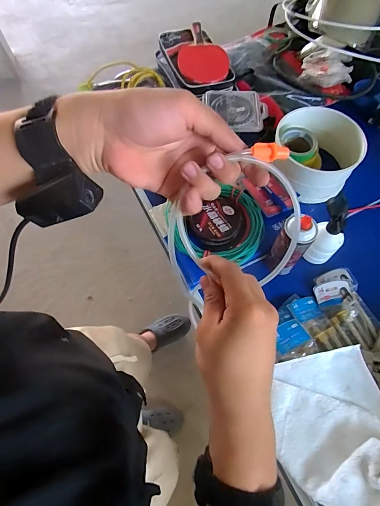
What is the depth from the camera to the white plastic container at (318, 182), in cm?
78.5
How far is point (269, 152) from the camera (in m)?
0.276
